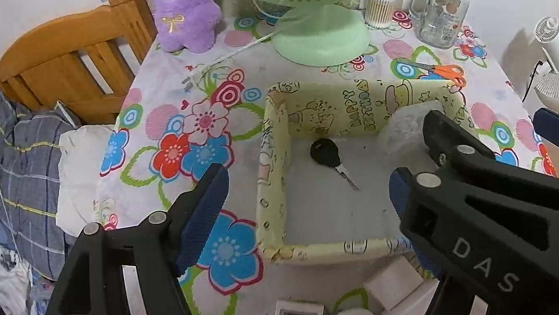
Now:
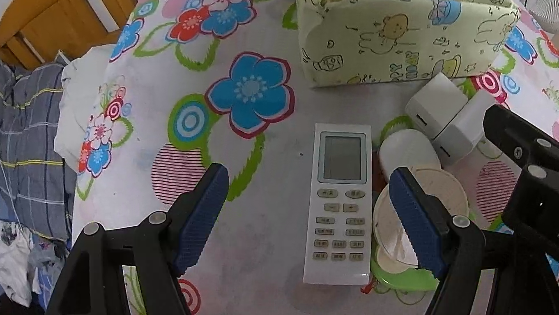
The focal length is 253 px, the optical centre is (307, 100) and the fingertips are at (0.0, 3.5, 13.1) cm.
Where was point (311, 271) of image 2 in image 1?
out of view
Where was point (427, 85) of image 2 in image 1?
[385, 268]
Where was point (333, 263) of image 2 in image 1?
out of view
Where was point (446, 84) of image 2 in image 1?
[403, 268]
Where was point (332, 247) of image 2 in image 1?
out of view
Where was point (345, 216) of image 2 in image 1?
out of view
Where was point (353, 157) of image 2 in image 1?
out of view
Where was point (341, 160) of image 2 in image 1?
out of view
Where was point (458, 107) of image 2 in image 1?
[411, 289]
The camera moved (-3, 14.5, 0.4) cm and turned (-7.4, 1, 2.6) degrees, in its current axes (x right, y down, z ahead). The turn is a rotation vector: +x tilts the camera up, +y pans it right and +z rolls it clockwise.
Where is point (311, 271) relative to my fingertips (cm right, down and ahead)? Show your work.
Same point in image 1: out of view, so can't triangulate
Depth: about 13.8 cm
Right of the camera: about 0.3 cm
Down from the camera: about 11.2 cm
Offset = (right, down, depth) - fingertips = (0.3, 11.2, 13.8) - (0.0, 3.5, 13.1) = (0.3, 7.7, 0.7) cm
Would the fingertips close on that exact spot? no
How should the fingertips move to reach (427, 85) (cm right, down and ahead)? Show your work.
Same point in image 1: (385, 268)
Lens distortion: too large to triangulate
Depth: about 20.5 cm
Right of the camera: about 10.6 cm
Down from the camera: about -1.3 cm
Offset = (right, down, depth) - fingertips = (10.6, -1.3, 20.5) - (0.0, 3.5, 13.1) = (10.6, -4.8, 7.4) cm
Would the fingertips close on that exact spot? no
